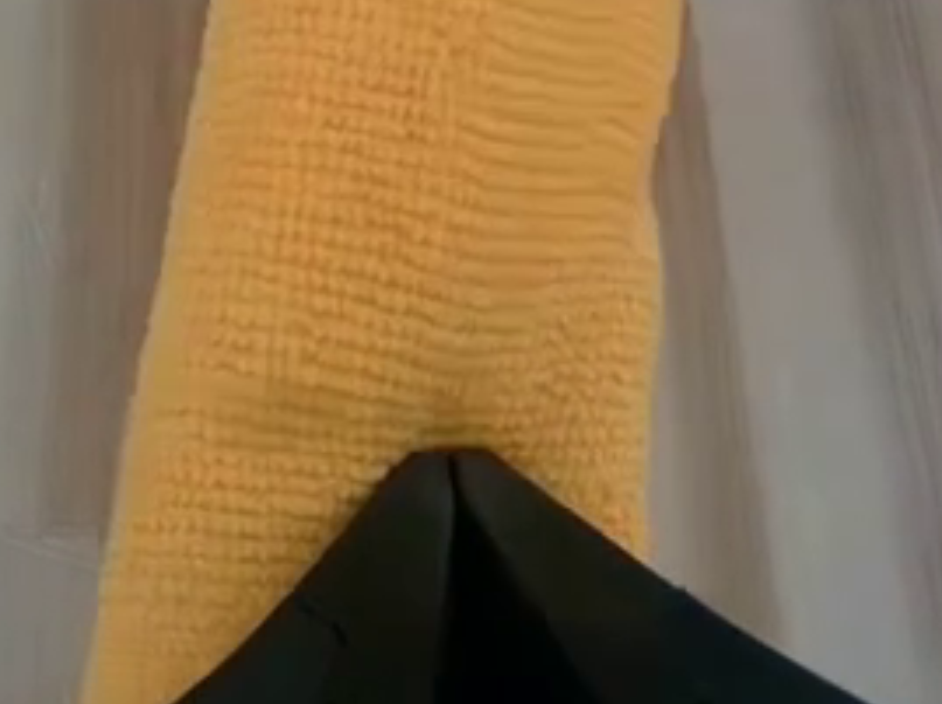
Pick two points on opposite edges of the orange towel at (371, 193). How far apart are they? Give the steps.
Actual size ≈ 4.9 cm
Endpoints: (180, 178), (651, 217)
Size in the image = √((651 - 180)² + (217 - 178)²) = 473 px
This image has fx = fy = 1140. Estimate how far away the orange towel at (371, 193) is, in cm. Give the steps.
Distance = focal length · actual size / size in the image = 1140 · 4.9 / 473 = 11.8 cm
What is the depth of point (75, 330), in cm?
14.6
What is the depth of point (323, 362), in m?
0.106
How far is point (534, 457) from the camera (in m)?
0.112
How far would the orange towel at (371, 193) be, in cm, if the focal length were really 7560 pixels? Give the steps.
Distance = focal length · actual size / size in the image = 7560 · 4.9 / 473 = 78.3 cm
